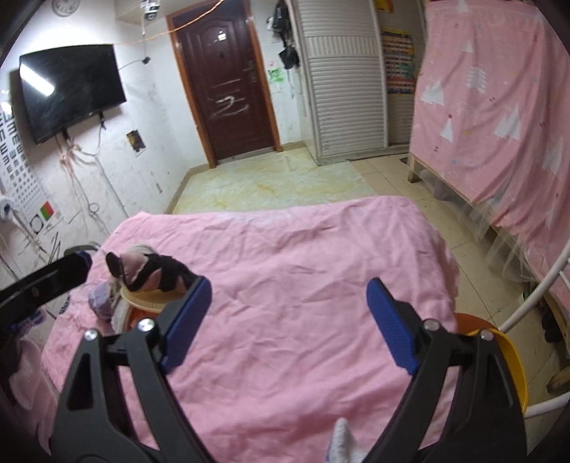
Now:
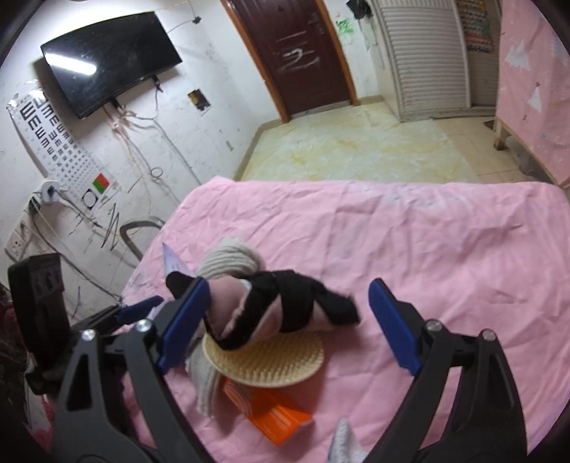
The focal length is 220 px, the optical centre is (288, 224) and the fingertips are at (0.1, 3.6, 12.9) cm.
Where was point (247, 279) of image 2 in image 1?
[146, 256]
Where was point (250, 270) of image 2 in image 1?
[149, 253]
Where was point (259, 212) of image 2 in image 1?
[163, 233]
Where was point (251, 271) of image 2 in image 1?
[149, 253]
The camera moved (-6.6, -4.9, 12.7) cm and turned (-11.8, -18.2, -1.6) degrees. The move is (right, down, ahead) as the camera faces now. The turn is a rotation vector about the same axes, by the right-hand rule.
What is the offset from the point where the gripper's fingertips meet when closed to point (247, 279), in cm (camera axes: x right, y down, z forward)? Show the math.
Match in image 1: (146, 256)
Lens distortion: too large to triangulate
Depth ≈ 12.5 cm
Right of the camera = (x - centre x) * depth / focal length = (247 - 288) * 12.5 / 220 = -2.3 cm
Down from the camera = (y - centre y) * depth / focal length = (279 - 224) * 12.5 / 220 = 3.1 cm
From the fingertips = (right, down, depth) - fingertips = (-2.3, 3.1, 12.5) - (0.1, 3.6, 12.9) = (-2.4, -0.5, -0.4) cm
Would closing now pinch that exact spot? maybe
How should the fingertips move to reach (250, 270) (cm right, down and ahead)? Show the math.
Match in image 1: (149, 253)
Lens distortion: too large to triangulate
Depth ≈ 15.4 cm
Right of the camera ≈ -2.8 cm
Down from the camera ≈ 3.3 cm
From the fingertips = (right, down, depth) - fingertips = (-2.8, 3.3, 15.4) - (0.1, 3.6, 12.9) = (-2.9, -0.3, 2.5) cm
Would closing now pinch that exact spot? no
